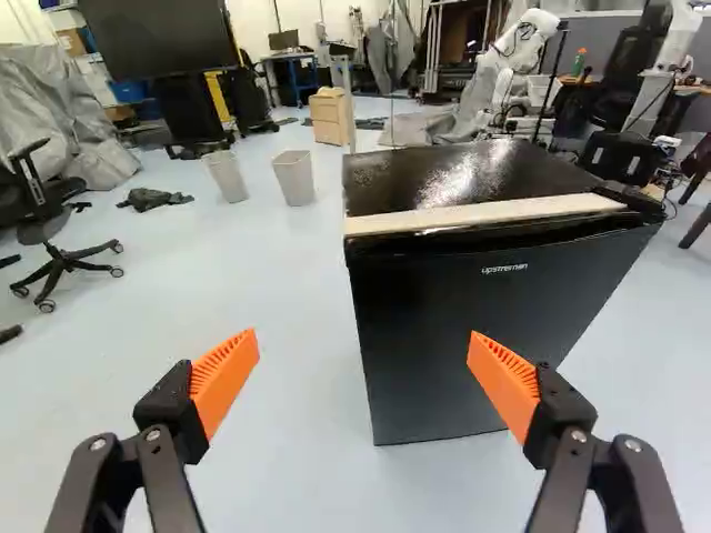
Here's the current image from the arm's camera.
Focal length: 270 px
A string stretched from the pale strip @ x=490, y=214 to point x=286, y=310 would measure one hundred sixteen centimetres.
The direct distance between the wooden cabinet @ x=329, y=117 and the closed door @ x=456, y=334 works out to three hundred forty-five centimetres.
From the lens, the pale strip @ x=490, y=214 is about forty centimetres away.
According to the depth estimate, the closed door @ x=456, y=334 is fifty centimetres from the camera.
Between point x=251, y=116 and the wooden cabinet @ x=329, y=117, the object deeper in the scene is point x=251, y=116.
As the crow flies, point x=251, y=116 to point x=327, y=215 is three hundred forty-one centimetres.
